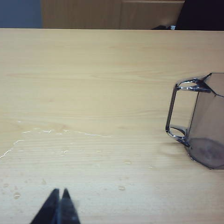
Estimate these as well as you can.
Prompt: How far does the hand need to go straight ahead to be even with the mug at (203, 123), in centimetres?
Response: 14.9

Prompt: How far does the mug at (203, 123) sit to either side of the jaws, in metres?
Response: 0.151 to the right

